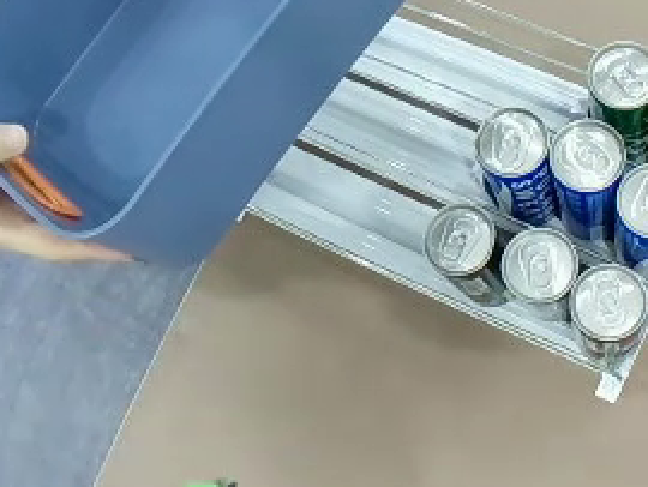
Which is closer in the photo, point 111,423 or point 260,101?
point 260,101

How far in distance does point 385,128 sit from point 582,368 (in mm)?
267

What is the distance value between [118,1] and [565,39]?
38.2 centimetres

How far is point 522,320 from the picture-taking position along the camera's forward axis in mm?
670

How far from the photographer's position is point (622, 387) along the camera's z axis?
0.64 metres

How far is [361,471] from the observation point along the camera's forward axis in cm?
69.0

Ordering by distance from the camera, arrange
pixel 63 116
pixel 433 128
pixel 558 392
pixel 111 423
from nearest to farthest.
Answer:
pixel 63 116 → pixel 558 392 → pixel 433 128 → pixel 111 423

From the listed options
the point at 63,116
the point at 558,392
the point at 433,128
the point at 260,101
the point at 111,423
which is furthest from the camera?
the point at 111,423

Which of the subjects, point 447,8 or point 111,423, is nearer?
point 447,8

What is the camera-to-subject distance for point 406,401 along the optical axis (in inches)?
27.28

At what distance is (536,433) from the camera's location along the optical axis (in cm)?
65.4

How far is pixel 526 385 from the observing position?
666mm

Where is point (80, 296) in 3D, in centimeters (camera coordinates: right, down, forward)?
(-53.9, 11.6, 185.4)

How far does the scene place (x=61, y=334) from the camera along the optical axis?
184.3 cm

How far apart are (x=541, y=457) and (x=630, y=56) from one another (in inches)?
12.39

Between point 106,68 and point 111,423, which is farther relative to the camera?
point 111,423

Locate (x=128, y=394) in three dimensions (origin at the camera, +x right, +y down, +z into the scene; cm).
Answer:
(-41.3, 31.2, 176.0)

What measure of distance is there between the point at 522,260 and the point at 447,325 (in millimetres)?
147

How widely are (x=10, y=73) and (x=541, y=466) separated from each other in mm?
487

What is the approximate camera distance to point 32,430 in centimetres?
180.8

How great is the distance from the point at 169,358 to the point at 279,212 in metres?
0.17

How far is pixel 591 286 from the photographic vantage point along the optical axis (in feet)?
1.79

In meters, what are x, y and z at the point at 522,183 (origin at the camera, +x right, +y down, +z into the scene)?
(0.134, -0.041, 0.576)
